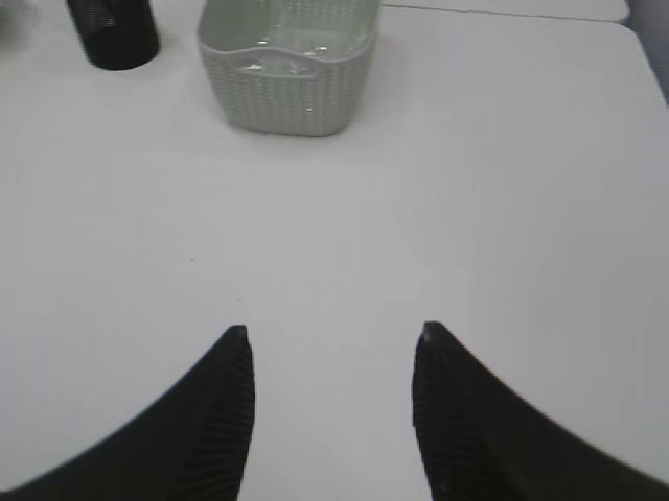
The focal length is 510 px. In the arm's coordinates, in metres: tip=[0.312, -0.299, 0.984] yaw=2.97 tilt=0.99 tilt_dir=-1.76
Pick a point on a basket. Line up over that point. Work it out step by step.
Basket: pixel (287, 99)
Going straight down, the gripper lands at: (317, 473)
Offset right in the image ≈ -0.027 m
Offset up in the image ≈ 0.290 m
Image right, in the arm's axes = (cos(yaw), sin(yaw)) = (cos(2.97), sin(2.97)) = (-0.985, 0.171)
Image up, in the arm's axes = (-sin(yaw), cos(yaw)) = (-0.171, -0.985)
Move = offset right × image right + offset up × image up = -0.027 × (-0.985, 0.171) + 0.290 × (-0.171, -0.985) = (-0.023, -0.290) m
Goal = tip + move = (0.312, -0.299) + (-0.023, -0.290) = (0.289, -0.589) m
Length of the move = √((-0.023)² + (-0.290)²) = 0.291 m
Lined up before moving (within 0.02 m)? 0.291 ≥ 0.02, so no
